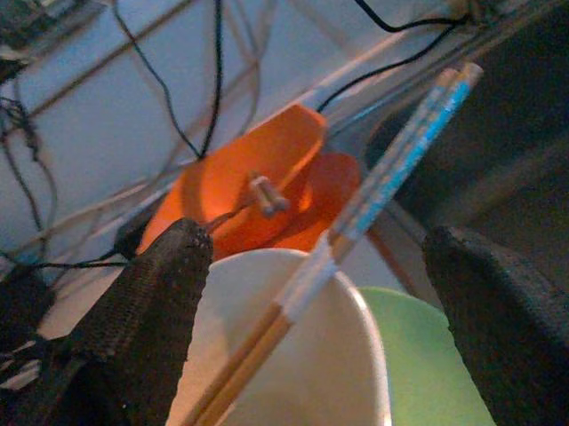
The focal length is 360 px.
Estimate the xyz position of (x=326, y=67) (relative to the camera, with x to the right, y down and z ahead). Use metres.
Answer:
(0.051, -0.186, 0.460)

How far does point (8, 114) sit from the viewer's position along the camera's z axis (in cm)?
39.1

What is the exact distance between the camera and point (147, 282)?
0.071m

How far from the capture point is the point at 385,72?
0.455 m

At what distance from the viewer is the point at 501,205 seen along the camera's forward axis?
0.429 m

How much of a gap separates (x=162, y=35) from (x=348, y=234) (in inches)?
14.37

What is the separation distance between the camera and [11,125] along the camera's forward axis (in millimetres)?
402

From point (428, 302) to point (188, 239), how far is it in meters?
0.148

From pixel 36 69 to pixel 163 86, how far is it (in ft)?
0.417

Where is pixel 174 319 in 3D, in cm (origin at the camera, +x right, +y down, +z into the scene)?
(-2.4, 2.3, 7.7)

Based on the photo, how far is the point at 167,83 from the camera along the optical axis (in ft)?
1.373

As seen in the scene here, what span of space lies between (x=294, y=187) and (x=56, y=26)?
0.948 ft

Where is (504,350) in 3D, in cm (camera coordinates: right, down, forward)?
(4.2, 2.6, 6.9)

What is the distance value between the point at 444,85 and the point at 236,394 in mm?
141

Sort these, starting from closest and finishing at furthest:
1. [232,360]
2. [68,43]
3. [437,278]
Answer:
1. [437,278]
2. [232,360]
3. [68,43]

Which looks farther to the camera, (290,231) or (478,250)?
(290,231)

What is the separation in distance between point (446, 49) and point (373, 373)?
0.435 m

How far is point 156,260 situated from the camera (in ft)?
0.257

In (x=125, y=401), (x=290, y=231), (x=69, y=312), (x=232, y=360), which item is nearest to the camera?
(x=125, y=401)

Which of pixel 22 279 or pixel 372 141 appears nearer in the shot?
pixel 372 141

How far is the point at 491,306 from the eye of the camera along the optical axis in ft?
0.237

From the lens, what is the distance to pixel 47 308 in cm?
46.5

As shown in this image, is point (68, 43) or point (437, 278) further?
point (68, 43)
